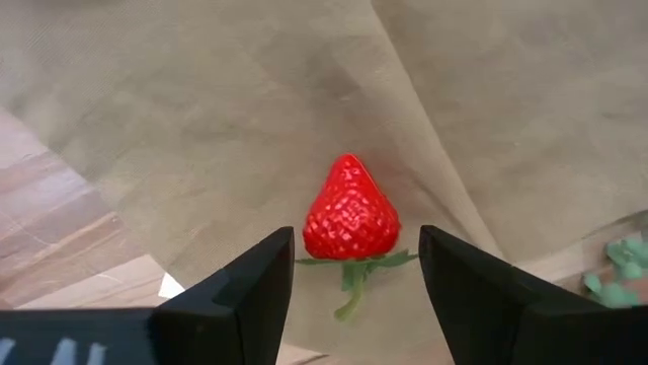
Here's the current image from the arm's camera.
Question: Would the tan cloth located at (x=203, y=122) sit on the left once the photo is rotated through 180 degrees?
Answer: No.

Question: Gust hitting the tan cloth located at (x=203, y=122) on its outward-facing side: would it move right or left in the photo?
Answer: Right.

